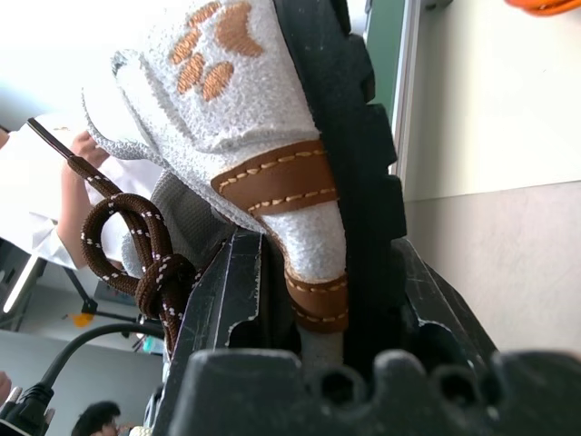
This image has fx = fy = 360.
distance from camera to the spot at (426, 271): 7.5cm
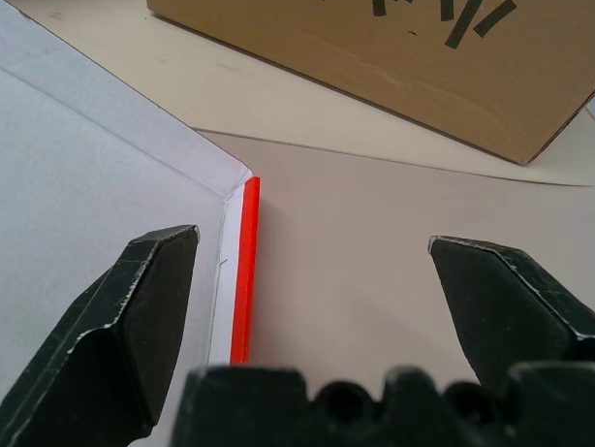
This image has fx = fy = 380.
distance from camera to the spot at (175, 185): 17.5cm
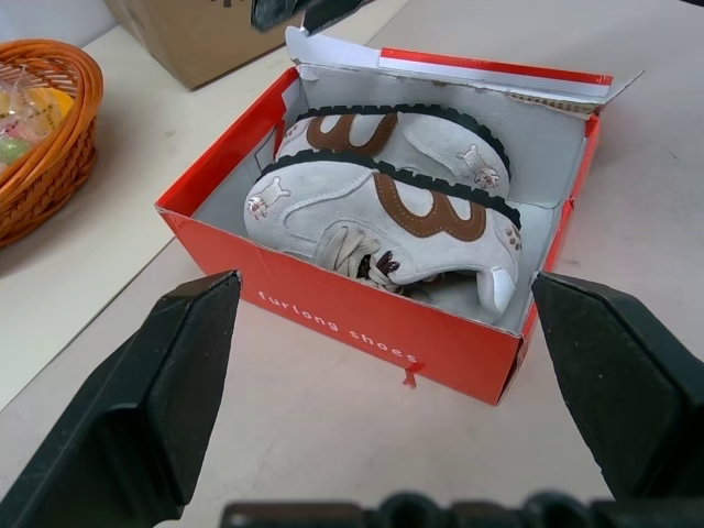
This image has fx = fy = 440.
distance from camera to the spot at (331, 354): 25.5cm
